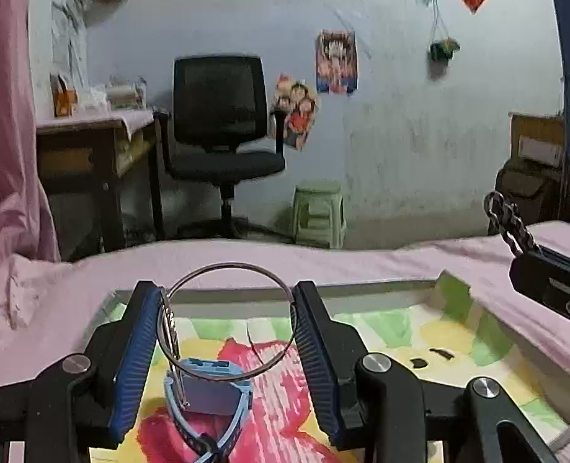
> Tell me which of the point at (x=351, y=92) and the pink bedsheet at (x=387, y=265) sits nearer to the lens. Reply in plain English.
The pink bedsheet at (x=387, y=265) sits closer.
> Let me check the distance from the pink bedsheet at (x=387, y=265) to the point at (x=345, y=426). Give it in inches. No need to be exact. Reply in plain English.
I get 19 inches.
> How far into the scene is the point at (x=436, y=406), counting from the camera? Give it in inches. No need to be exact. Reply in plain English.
It's about 3 inches away.
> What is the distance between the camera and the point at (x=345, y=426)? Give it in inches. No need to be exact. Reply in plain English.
It's 3 inches away.
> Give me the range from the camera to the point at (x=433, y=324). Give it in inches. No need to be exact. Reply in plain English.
Its depth is about 14 inches.
